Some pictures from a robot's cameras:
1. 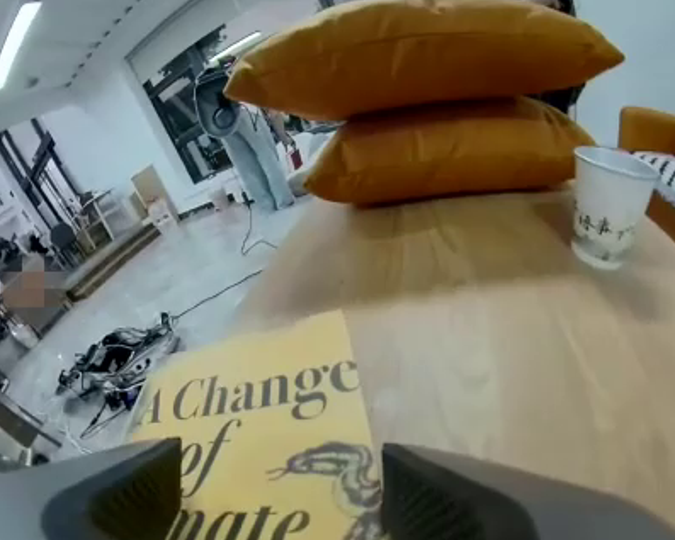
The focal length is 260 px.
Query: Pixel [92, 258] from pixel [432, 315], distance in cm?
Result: 448.2 cm
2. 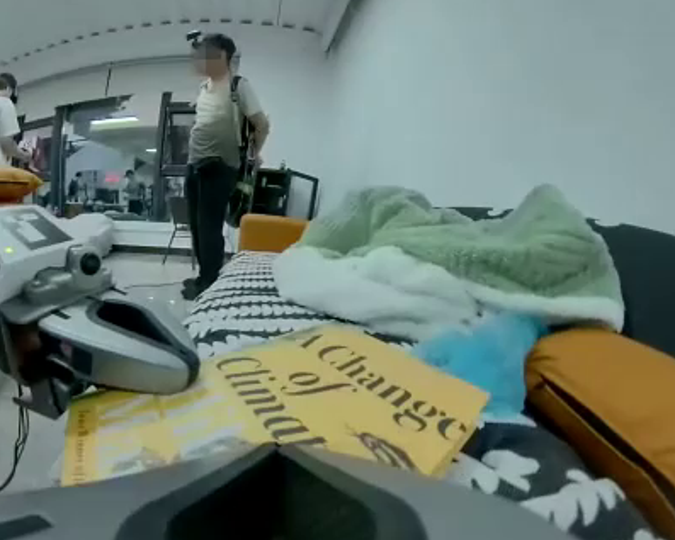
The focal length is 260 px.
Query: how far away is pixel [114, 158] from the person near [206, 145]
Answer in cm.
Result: 282.2 cm
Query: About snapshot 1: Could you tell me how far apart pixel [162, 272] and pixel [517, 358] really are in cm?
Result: 234.0 cm
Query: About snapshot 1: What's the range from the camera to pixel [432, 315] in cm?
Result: 18.0 cm
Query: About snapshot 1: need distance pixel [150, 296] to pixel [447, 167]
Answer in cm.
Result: 192.2 cm
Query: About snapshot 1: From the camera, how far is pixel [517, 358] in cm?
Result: 12.7 cm
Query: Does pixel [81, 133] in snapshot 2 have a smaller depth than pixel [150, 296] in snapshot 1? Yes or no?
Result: No
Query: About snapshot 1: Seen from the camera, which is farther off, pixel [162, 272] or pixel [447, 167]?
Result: Pixel [162, 272]
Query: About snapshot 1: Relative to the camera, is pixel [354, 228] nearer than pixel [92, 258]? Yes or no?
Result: Yes
